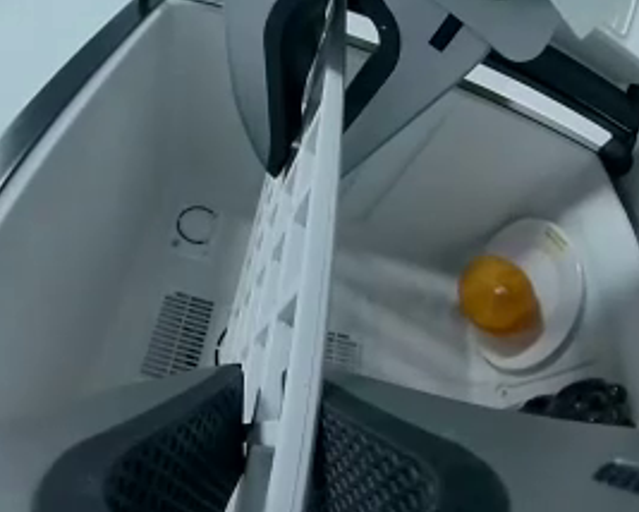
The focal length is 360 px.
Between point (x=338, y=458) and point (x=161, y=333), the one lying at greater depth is point (x=161, y=333).
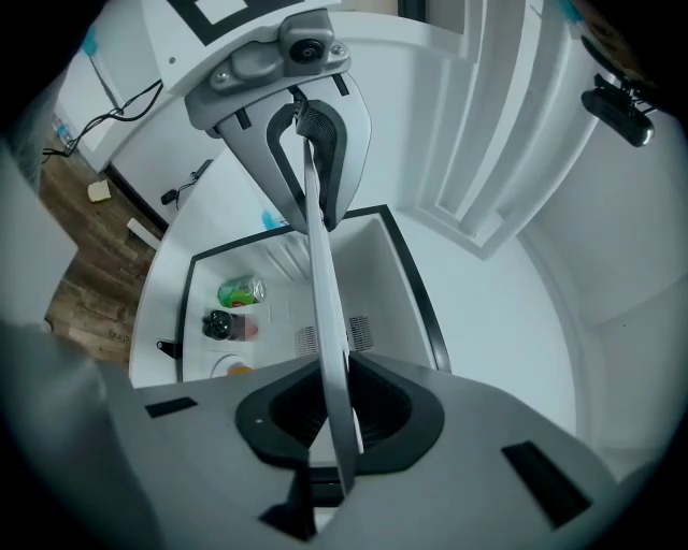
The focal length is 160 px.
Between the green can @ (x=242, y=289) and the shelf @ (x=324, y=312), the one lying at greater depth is the green can.
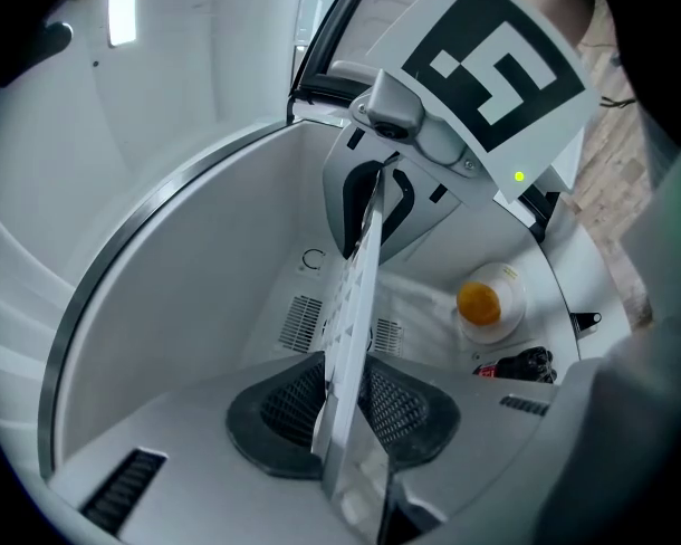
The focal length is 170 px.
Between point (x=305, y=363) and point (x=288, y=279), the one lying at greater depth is point (x=288, y=279).
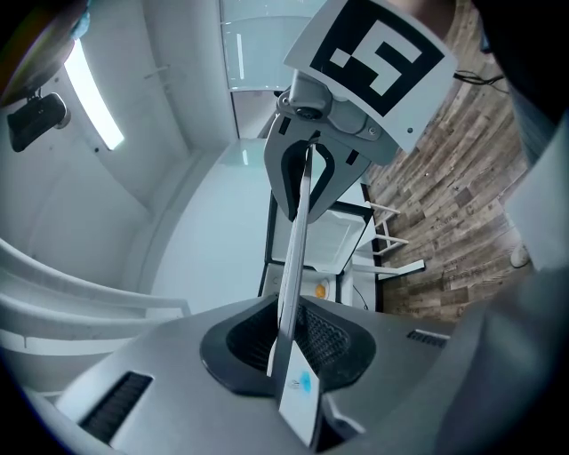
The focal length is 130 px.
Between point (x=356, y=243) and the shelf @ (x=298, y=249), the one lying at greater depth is point (x=356, y=243).
